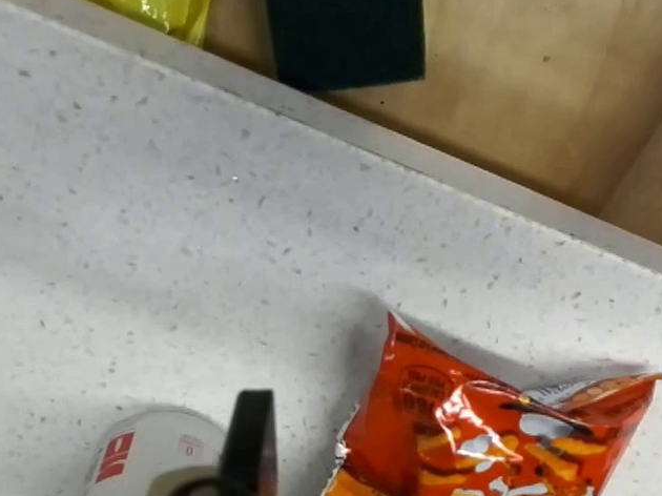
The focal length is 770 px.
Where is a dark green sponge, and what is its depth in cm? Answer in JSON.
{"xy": [346, 3], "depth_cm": 33.8}
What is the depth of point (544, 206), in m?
0.27
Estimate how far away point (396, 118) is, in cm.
38.5
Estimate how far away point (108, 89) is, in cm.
22.7
